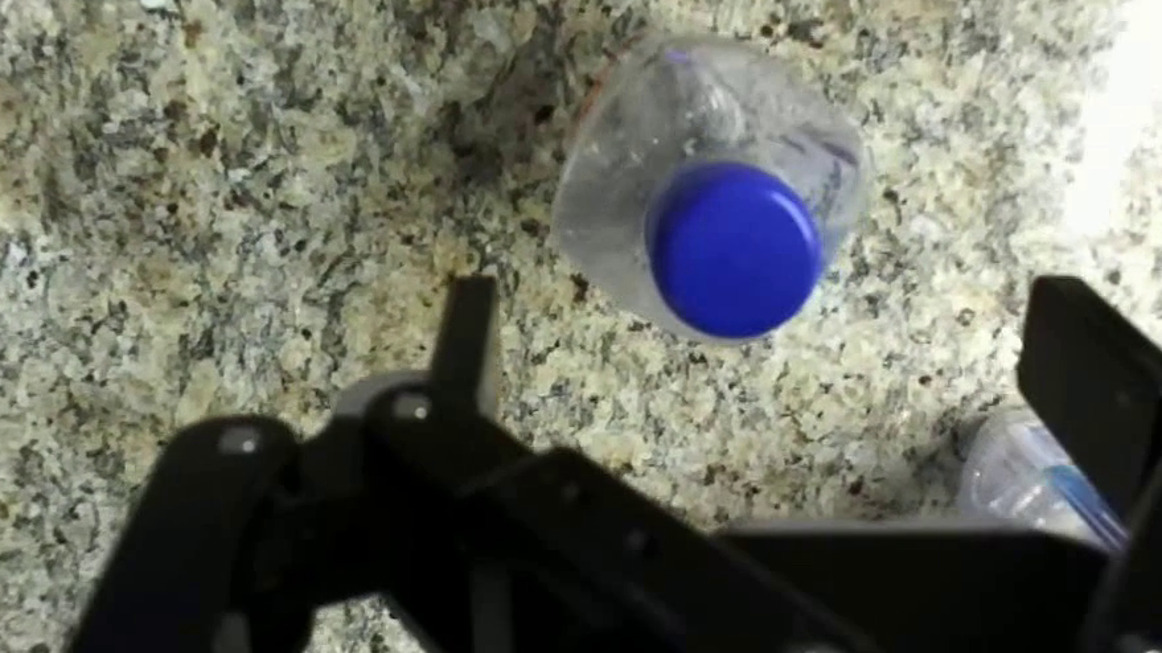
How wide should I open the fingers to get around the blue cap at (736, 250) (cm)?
3.1 cm
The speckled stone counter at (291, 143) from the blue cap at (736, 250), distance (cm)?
22.6 cm
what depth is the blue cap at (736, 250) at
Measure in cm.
16.7 cm
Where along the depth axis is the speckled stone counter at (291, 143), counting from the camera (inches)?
13.7 in
